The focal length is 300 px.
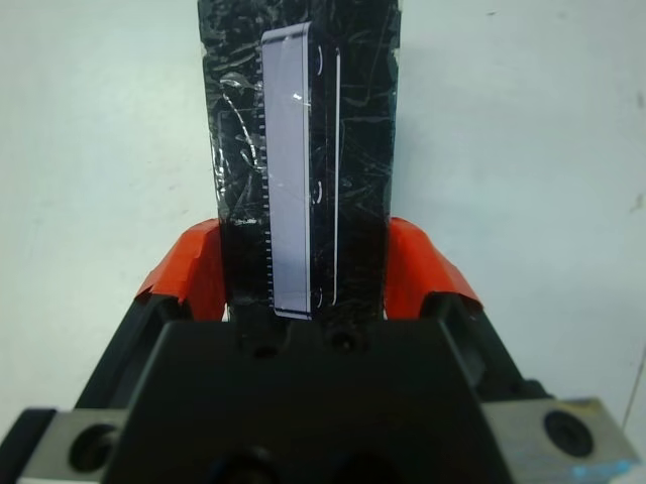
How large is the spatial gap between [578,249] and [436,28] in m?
0.124

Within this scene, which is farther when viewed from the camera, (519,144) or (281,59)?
(519,144)

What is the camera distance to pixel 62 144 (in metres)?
0.137

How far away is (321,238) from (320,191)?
16 mm

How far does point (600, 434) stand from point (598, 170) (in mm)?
152

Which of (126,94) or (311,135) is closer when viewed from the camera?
(311,135)

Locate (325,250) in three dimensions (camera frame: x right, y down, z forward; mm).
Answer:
(7, -1, 104)

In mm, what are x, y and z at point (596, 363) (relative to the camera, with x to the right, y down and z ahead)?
(144, 54, 146)

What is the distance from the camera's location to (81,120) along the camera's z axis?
137 millimetres

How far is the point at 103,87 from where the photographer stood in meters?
0.137

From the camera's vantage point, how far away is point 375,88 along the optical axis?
93mm

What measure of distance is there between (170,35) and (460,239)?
163mm

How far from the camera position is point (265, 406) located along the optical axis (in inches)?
1.81

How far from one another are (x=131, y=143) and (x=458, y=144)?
0.150 meters

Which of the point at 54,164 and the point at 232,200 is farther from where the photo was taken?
the point at 54,164

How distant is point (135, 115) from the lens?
13.7 cm

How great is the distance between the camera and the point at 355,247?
0.105 m

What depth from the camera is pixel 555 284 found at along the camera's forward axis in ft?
0.472

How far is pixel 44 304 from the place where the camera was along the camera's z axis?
5.39 inches

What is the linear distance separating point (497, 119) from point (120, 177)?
0.576 ft

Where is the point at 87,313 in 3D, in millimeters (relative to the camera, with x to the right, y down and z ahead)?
(-98, 27, 138)
